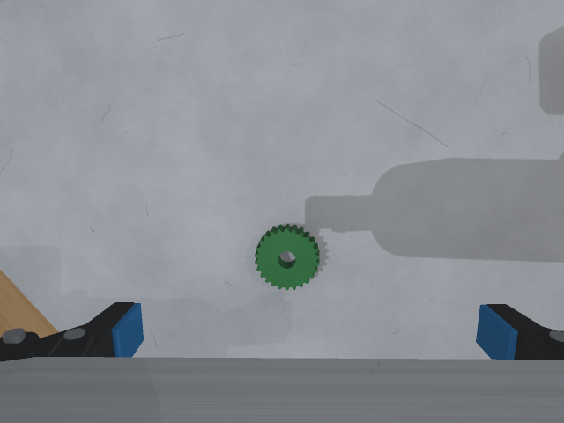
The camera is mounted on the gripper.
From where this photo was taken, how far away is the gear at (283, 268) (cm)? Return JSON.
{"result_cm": 22.3}
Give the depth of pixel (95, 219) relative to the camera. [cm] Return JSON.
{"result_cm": 23.9}
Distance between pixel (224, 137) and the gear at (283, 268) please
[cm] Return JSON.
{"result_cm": 8.4}
